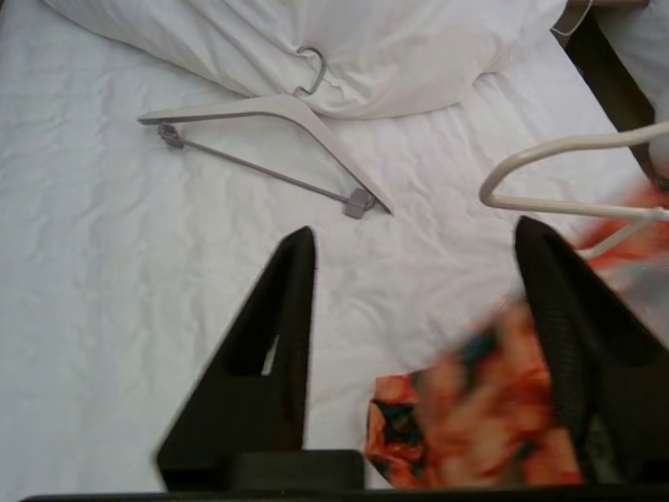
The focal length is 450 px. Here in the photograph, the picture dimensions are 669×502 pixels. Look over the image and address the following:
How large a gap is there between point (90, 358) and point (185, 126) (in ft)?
1.346

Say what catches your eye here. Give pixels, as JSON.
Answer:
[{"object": "thicker flat white hanger", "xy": [278, 108]}, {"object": "shirt", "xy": [487, 419]}]

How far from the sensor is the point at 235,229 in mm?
706

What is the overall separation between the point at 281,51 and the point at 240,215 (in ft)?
0.980

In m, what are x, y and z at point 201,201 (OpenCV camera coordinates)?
(-0.206, -0.079, 0.734)

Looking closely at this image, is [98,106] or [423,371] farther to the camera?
[98,106]

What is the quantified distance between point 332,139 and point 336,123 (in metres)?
0.085

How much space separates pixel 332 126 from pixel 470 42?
0.295m

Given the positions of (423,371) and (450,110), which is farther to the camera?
(450,110)

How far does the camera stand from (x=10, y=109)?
2.622ft

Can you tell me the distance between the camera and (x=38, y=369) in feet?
1.901

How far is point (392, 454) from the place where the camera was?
1.675 ft

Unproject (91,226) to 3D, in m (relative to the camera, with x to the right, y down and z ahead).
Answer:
(-0.353, -0.035, 0.695)

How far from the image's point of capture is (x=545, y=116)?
0.883 meters

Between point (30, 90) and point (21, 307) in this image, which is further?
point (30, 90)

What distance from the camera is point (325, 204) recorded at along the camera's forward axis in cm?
73.9

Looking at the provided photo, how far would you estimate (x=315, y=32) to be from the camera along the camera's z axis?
30.43 inches

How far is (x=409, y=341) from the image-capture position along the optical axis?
613 millimetres
